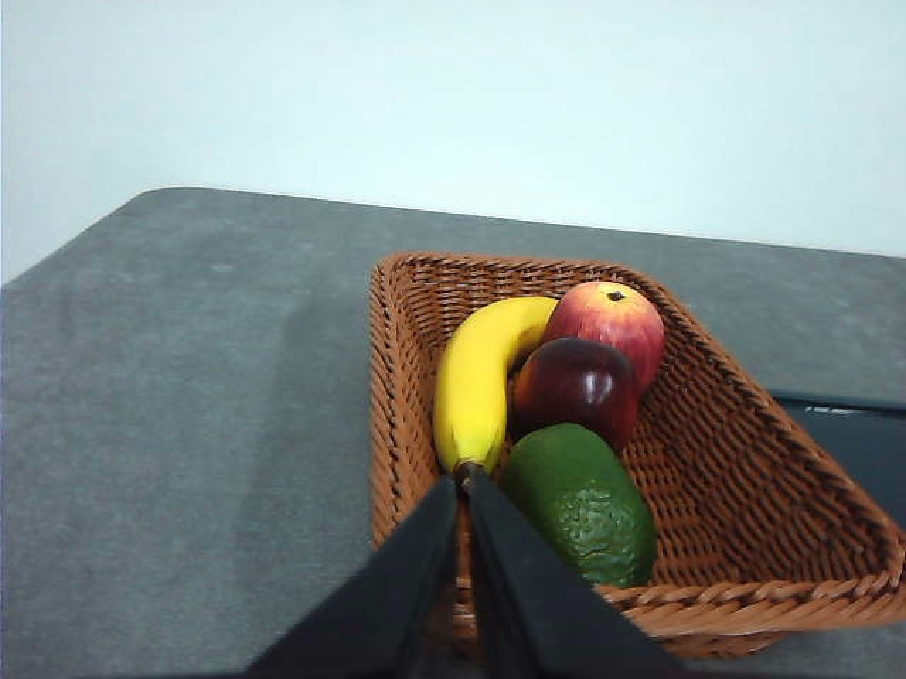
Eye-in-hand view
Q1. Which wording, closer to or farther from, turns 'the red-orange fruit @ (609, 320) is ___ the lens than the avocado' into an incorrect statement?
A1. closer to

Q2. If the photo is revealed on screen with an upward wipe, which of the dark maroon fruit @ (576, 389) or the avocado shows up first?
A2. the avocado

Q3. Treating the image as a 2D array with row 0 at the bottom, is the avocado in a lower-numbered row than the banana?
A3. yes

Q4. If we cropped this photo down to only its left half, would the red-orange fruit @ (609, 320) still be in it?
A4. no

